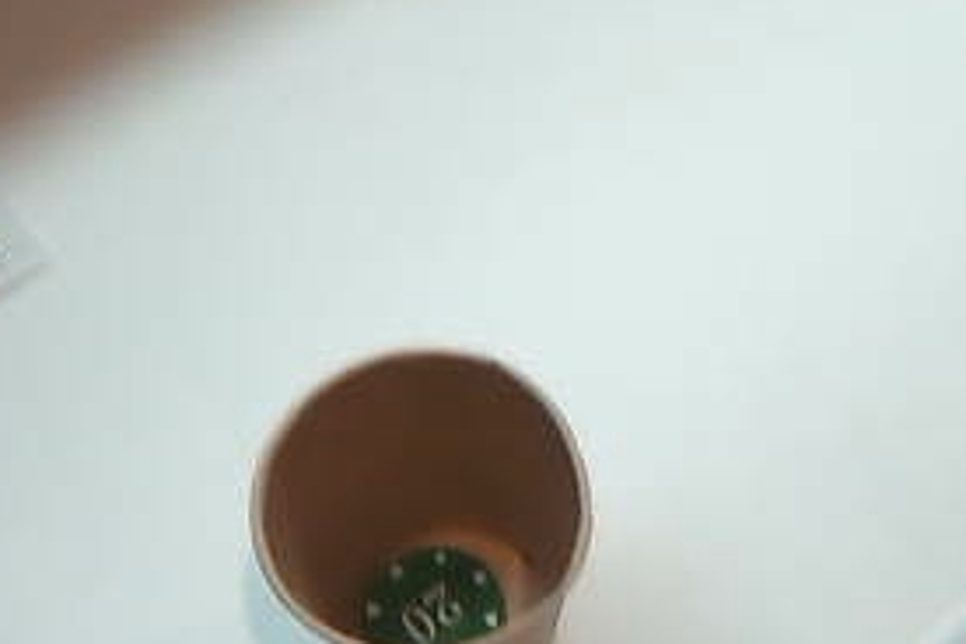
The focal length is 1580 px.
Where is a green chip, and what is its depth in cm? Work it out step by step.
Position in the image: (435, 600)
Edges: (365, 598), (502, 598)
Apparent size = 502 - 365 = 137 px
Actual size: about 3.6 cm
Distance from the camera = focal length * actual size / apparent size = 1580 * 3.6 / 137 = 41.5 cm
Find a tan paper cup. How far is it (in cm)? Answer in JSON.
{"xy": [425, 446], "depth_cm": 40.0}
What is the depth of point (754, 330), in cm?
47.6
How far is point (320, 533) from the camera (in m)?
0.388
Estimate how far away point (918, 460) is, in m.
0.454
